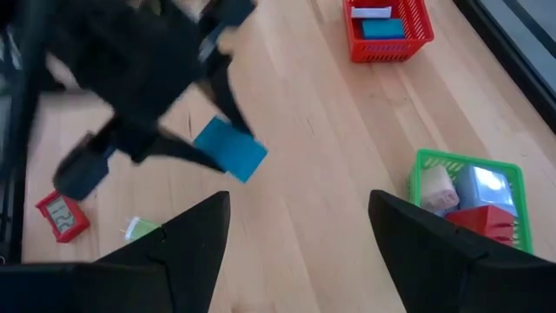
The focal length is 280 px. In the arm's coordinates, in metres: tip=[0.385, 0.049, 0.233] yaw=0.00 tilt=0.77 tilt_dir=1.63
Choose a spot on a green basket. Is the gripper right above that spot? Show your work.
Green basket: pixel (470, 196)
Where the gripper would land: (297, 252)
Error right in the picture ≈ 0.188 m
Error up in the picture ≈ 0.054 m
Picture right, in the arm's axes = (cos(yaw), sin(yaw)) = (cos(0.00), sin(0.00)) = (1.000, 0.000)
Picture up, in the arm's axes = (-sin(yaw), cos(yaw)) = (0.000, 1.000)
Move = error right * picture right + error up * picture up = 0.188 * (1.000, 0.000) + 0.054 * (0.000, 1.000) = (0.188, 0.054) m
Goal = tip + move = (0.385, 0.049) + (0.188, 0.054) = (0.573, 0.103) m
Distance to move = sqrt(0.188^2 + 0.054^2) = 0.196 m
Lined up (within 0.02 m)? 0.196 >= 0.02, so no
